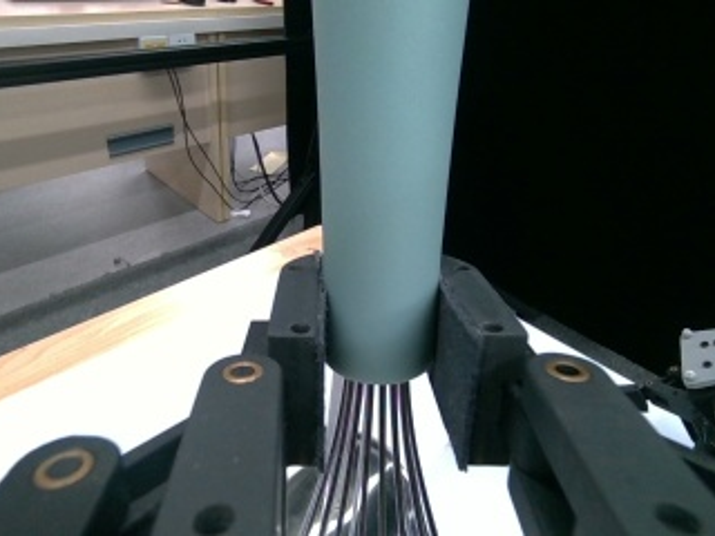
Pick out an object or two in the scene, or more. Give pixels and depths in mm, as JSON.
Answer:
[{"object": "whisk", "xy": [383, 188], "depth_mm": 79}]

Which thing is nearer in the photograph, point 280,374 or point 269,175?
point 280,374

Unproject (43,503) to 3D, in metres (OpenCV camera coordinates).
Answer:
(-0.033, 0.025, 0.048)

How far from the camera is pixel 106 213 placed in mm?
1731

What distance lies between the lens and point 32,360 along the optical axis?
444 millimetres

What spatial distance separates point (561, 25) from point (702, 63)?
18.6cm

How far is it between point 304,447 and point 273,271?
0.52 meters

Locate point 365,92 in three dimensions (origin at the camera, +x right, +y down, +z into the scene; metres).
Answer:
(0.001, -0.027, 0.075)

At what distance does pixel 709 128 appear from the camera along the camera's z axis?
661 mm

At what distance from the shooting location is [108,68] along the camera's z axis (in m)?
0.95

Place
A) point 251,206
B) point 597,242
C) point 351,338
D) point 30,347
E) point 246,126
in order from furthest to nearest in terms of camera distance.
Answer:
point 251,206, point 246,126, point 597,242, point 30,347, point 351,338

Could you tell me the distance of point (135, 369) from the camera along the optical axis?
0.44 metres

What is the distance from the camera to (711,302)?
29.00 inches

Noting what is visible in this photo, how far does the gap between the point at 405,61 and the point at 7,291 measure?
163.7 centimetres

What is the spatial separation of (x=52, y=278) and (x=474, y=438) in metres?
1.64

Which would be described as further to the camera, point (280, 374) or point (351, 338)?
point (351, 338)

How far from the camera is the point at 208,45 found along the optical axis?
108.5 cm

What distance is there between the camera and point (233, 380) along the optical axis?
0.220 feet
